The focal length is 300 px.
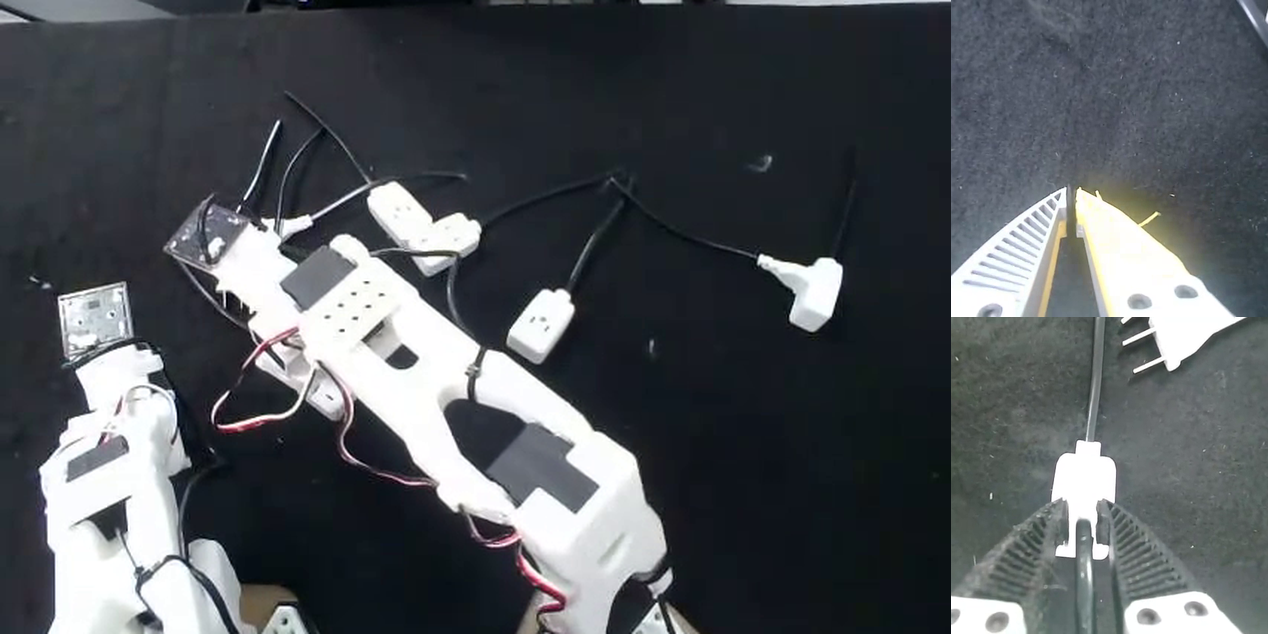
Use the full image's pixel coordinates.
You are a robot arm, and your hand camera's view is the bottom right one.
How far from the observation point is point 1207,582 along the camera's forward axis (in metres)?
0.153

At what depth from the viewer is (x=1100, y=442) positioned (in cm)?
12.5

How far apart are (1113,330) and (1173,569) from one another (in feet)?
0.280

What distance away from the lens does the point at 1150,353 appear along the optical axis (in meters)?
0.113

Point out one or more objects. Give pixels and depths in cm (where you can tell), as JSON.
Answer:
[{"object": "white two-prong plug", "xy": [1187, 333], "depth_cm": 11.1}, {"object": "thin black cable", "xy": [1096, 376]}]

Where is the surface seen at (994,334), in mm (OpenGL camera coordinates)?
(-43, 52, -109)

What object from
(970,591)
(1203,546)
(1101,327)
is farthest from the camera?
(1203,546)

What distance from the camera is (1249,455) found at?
0.129 meters

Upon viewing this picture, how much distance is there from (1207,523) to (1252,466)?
32mm

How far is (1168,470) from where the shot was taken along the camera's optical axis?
0.130 metres

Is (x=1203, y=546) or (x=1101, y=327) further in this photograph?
(x=1203, y=546)

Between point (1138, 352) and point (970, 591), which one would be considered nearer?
point (970, 591)

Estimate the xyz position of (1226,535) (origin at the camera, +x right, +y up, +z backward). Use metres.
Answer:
(0.055, -0.028, -0.143)

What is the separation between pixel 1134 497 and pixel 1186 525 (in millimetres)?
28

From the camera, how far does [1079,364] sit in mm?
114

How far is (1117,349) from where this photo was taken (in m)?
0.112

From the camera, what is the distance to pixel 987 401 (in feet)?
0.388

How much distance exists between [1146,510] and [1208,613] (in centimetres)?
6.4
